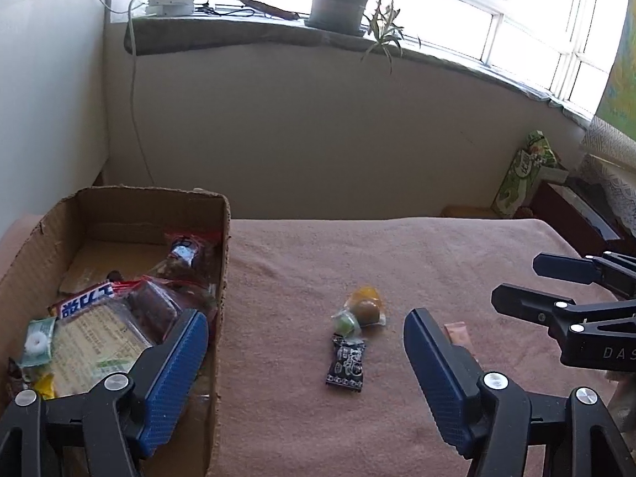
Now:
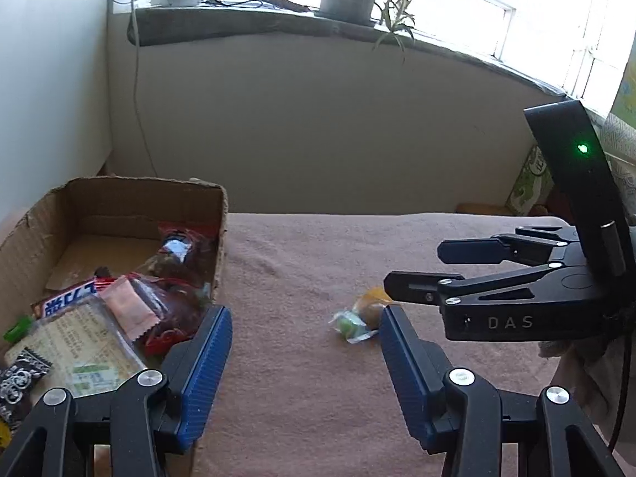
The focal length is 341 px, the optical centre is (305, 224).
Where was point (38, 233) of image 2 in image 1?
[51, 240]
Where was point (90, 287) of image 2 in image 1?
[104, 289]
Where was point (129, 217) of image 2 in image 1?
[136, 224]
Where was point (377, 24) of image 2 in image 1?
[366, 33]
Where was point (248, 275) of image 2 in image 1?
[248, 277]
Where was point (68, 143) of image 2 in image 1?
[68, 151]
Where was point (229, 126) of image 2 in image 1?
[223, 133]
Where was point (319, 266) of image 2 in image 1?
[313, 268]
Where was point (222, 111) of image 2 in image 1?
[216, 119]
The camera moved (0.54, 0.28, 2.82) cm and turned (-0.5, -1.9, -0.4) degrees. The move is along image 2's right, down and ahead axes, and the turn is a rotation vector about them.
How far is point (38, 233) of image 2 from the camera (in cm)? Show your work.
In image 1: (51, 240)
Lens distortion: too large to triangulate
Estimated depth ≈ 22.1 cm
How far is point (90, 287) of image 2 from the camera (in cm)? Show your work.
In image 1: (104, 289)
Lens distortion: too large to triangulate
Estimated depth ≈ 19.7 cm
